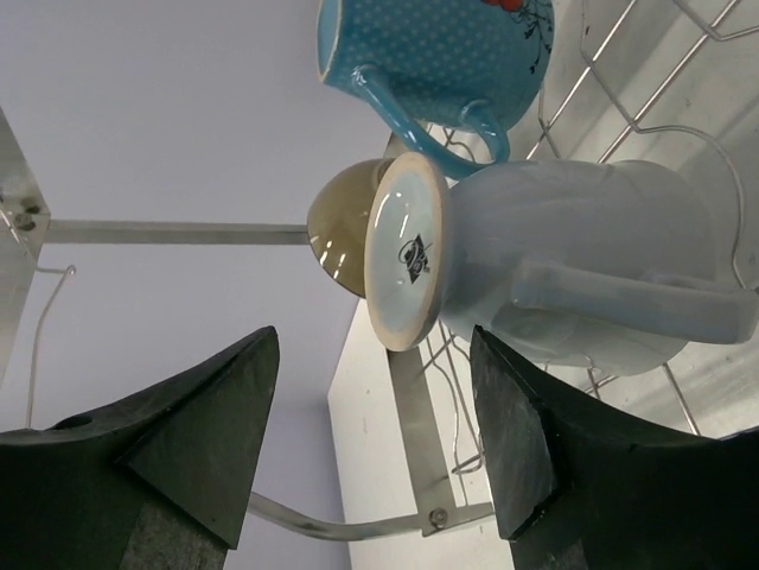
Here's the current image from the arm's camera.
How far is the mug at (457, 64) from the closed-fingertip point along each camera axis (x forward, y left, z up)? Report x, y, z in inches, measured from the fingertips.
(2.7, -1.5, 4.8)
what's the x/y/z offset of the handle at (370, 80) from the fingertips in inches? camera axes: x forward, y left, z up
(2.8, 0.1, 4.5)
